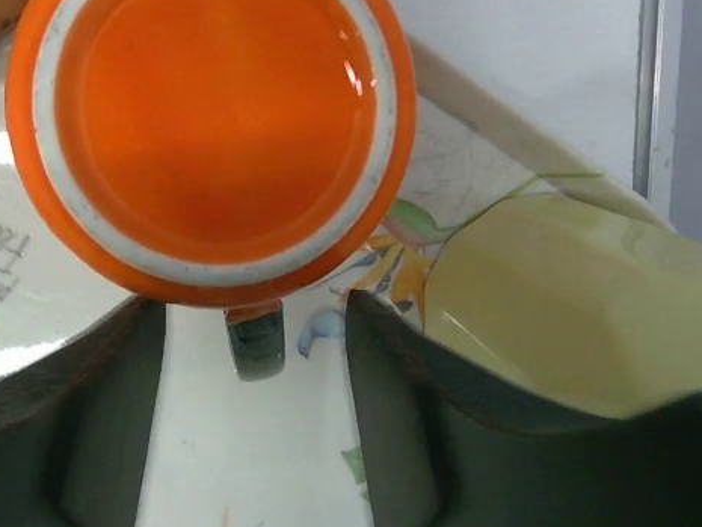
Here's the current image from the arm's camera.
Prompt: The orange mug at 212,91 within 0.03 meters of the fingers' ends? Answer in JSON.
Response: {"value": false}

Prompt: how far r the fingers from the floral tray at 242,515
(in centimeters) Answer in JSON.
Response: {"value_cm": 12.7}

